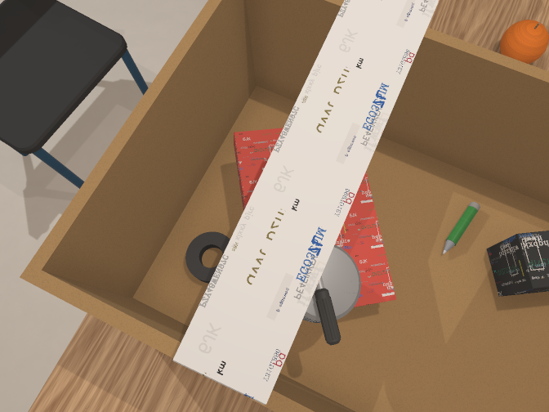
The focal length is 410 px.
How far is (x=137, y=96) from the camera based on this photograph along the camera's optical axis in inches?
66.52

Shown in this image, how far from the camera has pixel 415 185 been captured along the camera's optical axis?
1.979 feet

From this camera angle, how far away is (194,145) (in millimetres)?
542

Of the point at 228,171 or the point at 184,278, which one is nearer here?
the point at 184,278

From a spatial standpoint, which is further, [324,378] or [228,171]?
[228,171]

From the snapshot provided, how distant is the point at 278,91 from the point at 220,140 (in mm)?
126

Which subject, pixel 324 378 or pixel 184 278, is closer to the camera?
pixel 324 378

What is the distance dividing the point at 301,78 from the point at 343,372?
407 millimetres

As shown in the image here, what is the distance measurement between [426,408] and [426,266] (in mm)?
179

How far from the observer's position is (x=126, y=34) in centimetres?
179.1

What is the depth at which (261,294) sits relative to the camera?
23.7 cm

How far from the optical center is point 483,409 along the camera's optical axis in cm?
50.5

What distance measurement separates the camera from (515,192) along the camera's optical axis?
595 mm

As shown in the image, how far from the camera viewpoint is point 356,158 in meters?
0.25

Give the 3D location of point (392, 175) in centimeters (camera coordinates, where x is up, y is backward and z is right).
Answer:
(4.6, -61.0, 17.7)

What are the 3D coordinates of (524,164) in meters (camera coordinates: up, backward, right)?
(0.055, -0.533, 0.331)

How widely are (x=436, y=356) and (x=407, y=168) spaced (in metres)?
0.27
